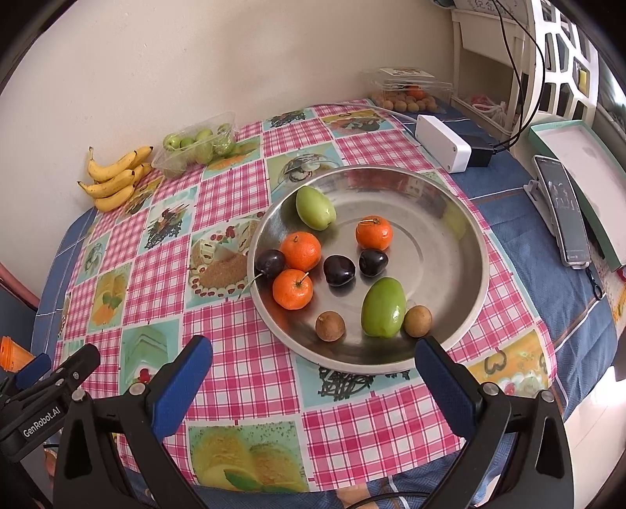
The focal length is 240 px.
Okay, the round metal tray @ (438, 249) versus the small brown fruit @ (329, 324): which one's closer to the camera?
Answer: small brown fruit
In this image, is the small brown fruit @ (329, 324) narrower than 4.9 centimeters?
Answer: yes
